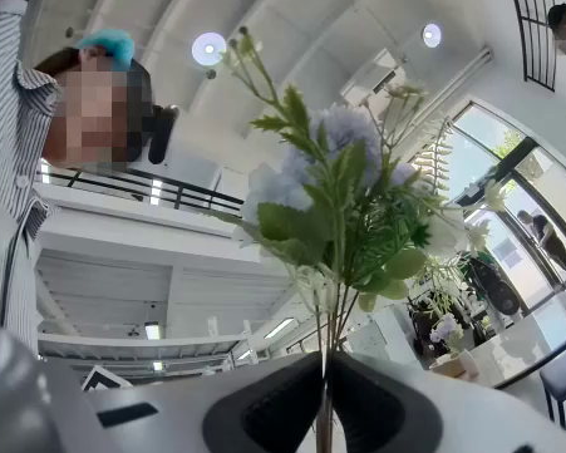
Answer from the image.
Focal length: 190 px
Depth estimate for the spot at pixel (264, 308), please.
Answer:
The camera is separated from the spot at pixel (264, 308) by 3.79 metres.
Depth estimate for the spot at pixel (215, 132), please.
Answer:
The camera is separated from the spot at pixel (215, 132) by 4.69 metres.
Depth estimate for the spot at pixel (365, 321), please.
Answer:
The camera is separated from the spot at pixel (365, 321) by 3.45 metres.
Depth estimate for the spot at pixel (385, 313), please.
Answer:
The camera is separated from the spot at pixel (385, 313) by 3.13 metres.
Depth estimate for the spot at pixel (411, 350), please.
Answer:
The camera is separated from the spot at pixel (411, 350) by 2.43 metres.
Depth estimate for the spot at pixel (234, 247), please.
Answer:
The camera is separated from the spot at pixel (234, 247) by 2.27 metres.
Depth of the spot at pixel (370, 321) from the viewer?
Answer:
The distance from the camera to the spot at pixel (370, 321) comes out to 3.35 metres.
